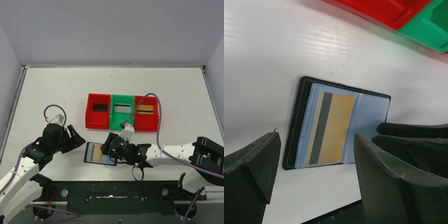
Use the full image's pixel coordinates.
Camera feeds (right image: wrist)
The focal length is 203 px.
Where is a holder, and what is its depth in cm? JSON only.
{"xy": [301, 126], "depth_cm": 21.5}
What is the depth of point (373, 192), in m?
0.089
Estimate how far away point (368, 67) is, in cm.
26.0
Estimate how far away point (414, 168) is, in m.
0.083
